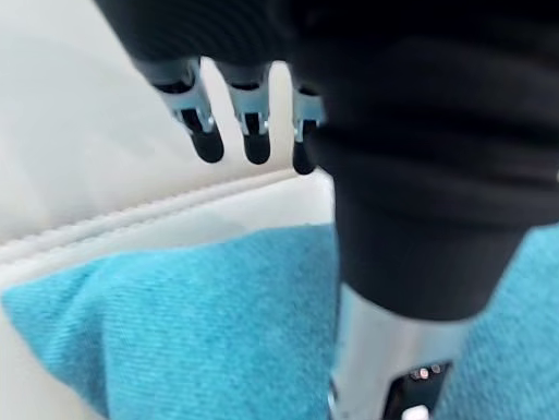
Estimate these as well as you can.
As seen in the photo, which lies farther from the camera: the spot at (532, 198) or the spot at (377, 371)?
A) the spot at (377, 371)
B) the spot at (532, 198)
A
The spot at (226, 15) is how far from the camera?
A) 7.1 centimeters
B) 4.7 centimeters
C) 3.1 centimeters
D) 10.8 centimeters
A
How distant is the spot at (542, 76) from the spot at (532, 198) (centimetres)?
1.6 centimeters
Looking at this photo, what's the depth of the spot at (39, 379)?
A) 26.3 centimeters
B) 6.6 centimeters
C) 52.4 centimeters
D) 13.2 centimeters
D
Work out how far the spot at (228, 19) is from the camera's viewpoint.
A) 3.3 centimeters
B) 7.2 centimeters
B
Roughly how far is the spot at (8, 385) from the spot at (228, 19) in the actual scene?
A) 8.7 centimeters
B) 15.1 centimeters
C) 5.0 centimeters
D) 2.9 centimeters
B
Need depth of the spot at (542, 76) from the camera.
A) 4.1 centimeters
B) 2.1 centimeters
A
